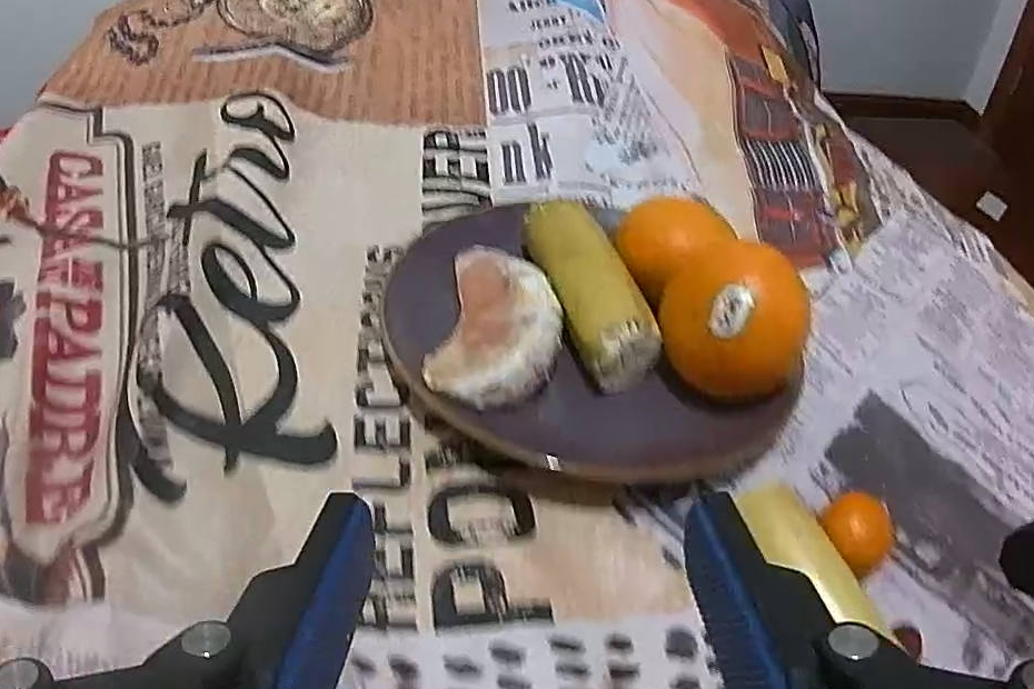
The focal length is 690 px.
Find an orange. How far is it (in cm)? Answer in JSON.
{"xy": [738, 301], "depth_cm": 25.4}
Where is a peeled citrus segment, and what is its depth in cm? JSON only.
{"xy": [497, 356], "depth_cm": 26.6}
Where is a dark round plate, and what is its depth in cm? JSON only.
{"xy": [657, 431], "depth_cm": 27.0}
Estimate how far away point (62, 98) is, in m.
0.36
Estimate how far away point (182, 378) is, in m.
0.27
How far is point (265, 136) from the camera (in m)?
0.37
